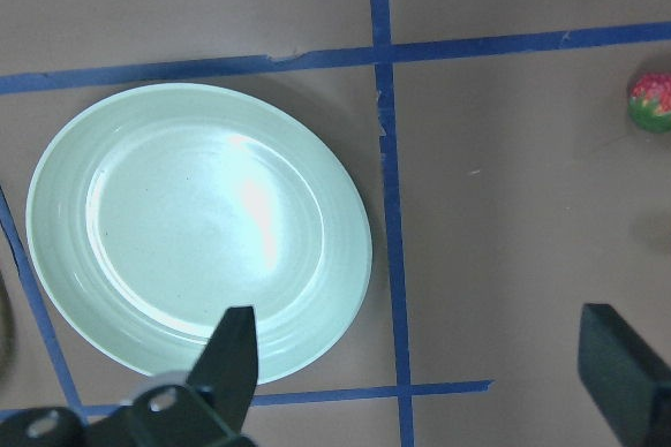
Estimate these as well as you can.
> If you cut the photo in half but wanted to keep the part of the plate seen at <186, 201>, which half would you throw away, right or left?
Right
> Starting from the centre of the picture, which direction leads away from the plate seen at <186, 201>, right or left?
Right
> Splitting the image down the middle and listing items per half, on which half's list, left or right, does the strawberry seen at <662, 99> not appear?
Left
